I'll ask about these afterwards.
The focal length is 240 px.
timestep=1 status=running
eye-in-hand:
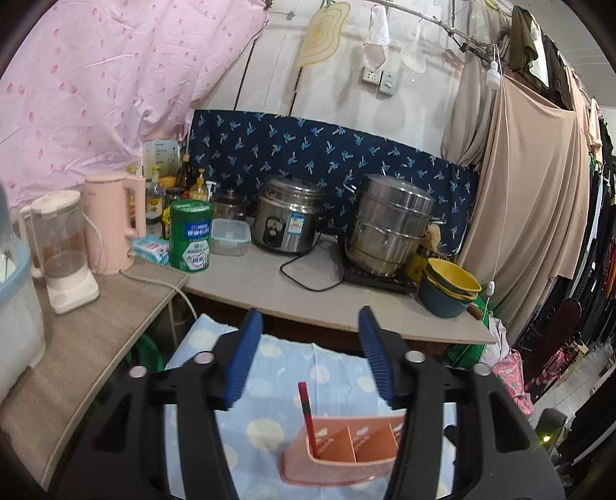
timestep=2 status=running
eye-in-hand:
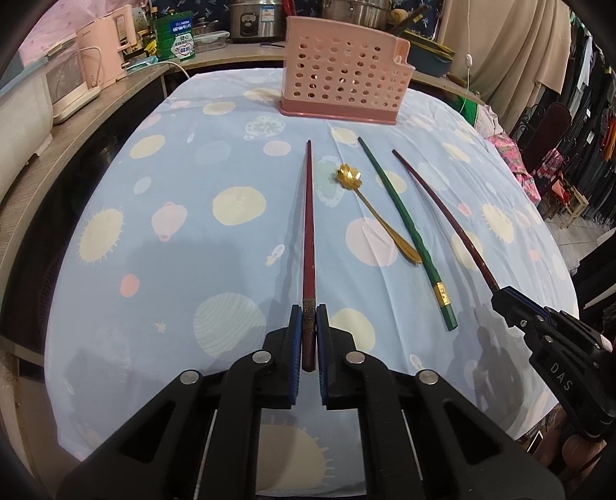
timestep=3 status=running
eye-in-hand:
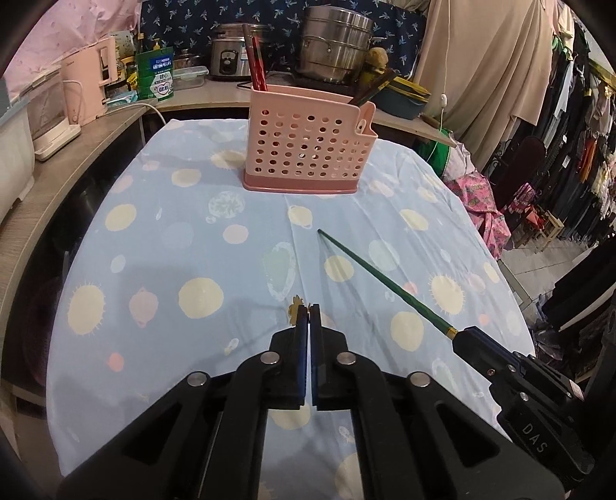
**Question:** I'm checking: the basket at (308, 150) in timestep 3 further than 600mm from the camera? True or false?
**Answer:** false

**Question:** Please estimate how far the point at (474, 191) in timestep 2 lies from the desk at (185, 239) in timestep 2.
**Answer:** Around 333mm.

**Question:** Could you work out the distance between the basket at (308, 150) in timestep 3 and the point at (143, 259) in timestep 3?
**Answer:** My estimate is 247mm.

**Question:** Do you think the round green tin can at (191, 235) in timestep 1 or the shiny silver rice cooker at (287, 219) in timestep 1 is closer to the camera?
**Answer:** Looks like the round green tin can.

